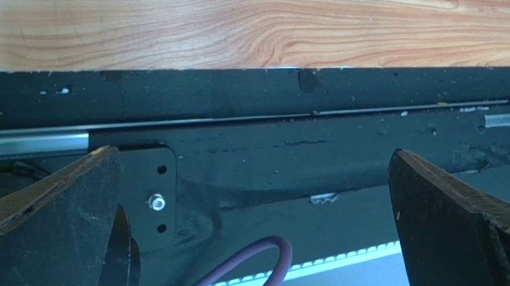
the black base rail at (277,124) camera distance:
35.1 centimetres
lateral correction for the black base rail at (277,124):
right: 1.4 centimetres
